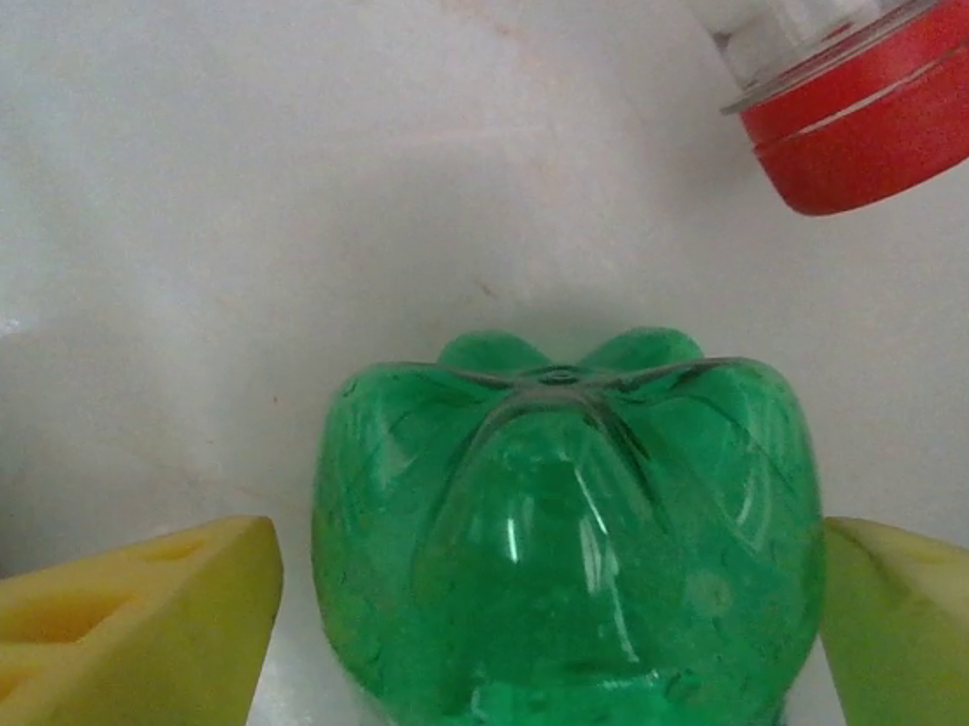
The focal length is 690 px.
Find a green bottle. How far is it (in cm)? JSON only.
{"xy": [582, 543], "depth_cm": 6.8}
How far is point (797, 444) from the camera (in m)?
0.080
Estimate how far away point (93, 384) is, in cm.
10.6
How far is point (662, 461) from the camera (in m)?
0.074
